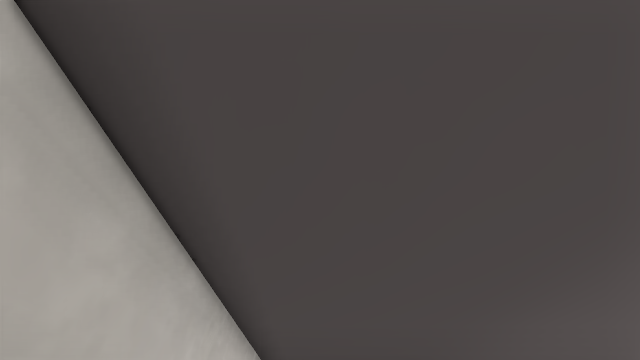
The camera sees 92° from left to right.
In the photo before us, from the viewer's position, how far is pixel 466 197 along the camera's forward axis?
0.411 feet

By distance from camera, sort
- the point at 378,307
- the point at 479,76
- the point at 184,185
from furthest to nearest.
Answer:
the point at 378,307 → the point at 184,185 → the point at 479,76

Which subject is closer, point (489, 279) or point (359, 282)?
point (489, 279)

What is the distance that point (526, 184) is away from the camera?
115mm

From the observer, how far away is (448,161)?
0.11m

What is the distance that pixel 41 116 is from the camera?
0.10 m

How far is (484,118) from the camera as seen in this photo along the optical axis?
0.10 metres

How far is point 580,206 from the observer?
0.12 metres

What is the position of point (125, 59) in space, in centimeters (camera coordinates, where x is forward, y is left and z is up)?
(9.8, 6.1, 3.8)

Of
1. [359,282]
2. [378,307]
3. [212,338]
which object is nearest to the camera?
[359,282]

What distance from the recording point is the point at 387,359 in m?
0.35

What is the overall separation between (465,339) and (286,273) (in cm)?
17.0

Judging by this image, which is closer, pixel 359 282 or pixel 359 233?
pixel 359 233

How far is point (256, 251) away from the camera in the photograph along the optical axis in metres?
0.19

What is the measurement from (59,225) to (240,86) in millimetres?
81

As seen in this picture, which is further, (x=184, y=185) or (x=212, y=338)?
(x=212, y=338)

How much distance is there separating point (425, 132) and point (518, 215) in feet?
0.20

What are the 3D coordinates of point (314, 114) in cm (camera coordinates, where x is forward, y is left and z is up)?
(10.4, 0.2, 2.2)

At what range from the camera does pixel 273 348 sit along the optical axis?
39.1cm

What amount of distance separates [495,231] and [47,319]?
17.9 cm

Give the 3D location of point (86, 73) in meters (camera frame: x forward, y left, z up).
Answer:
(0.104, 0.078, 0.036)

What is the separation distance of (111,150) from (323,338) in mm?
275

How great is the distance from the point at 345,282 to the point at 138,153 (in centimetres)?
14.3
